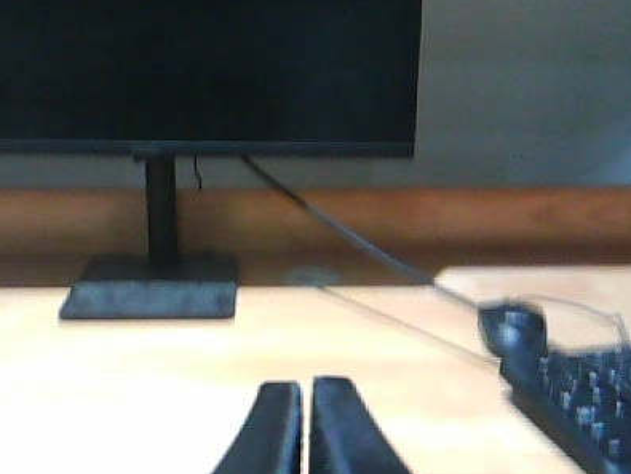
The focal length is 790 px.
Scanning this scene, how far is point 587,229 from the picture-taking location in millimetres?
1027

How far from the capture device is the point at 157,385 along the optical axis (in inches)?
25.86

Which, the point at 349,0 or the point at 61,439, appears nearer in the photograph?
the point at 61,439

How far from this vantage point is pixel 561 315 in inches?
32.53

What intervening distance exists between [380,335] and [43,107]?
1.302 ft

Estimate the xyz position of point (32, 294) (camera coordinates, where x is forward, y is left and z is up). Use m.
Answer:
(0.834, 0.298, -0.061)

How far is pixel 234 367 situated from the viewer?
692mm

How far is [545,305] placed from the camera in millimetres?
853

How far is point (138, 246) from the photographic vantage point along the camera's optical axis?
3.123 ft

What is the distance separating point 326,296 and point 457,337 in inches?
6.17

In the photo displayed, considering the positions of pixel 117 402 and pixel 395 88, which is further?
pixel 395 88

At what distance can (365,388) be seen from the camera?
663 millimetres

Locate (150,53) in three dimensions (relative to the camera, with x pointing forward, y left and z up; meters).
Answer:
(0.765, 0.159, 0.178)

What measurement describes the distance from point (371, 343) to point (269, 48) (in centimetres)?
30.3

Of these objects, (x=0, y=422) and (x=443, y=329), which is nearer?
(x=0, y=422)

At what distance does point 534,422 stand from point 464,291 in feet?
0.92

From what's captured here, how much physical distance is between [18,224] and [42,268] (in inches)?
2.78

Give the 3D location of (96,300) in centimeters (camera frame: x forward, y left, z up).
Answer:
(80.5, 22.3, -6.5)

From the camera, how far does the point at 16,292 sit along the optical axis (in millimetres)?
837

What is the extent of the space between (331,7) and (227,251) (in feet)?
1.11

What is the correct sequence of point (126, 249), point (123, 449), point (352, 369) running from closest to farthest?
point (123, 449), point (352, 369), point (126, 249)

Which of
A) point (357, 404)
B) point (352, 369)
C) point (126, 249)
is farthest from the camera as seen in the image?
point (126, 249)

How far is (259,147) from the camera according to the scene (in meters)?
0.80
